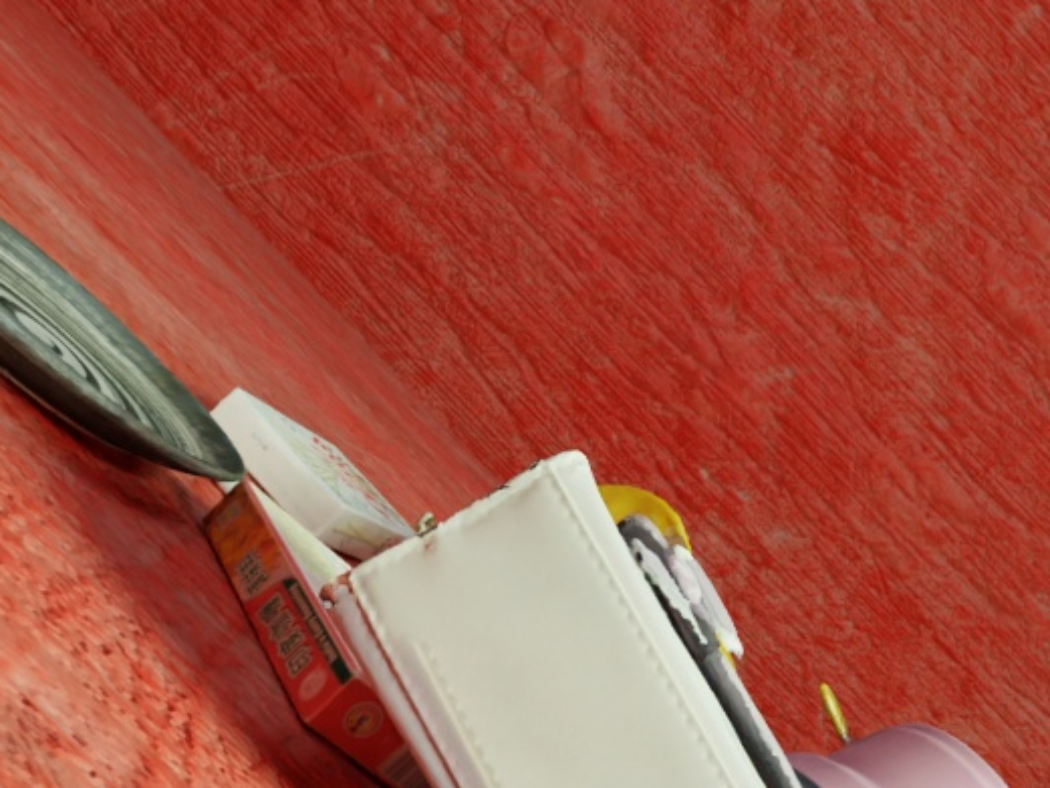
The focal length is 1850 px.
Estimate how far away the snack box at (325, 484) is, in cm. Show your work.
Opposite edges: (226, 397), (385, 549)
Actual size ≈ 11.5 cm
Apparent size = √((385 − 226)² + (549 − 397)²) = 220 px
Distance = focal length × actual size ÷ apparent size = 1850 × 11.5 ÷ 220 = 96.7 cm
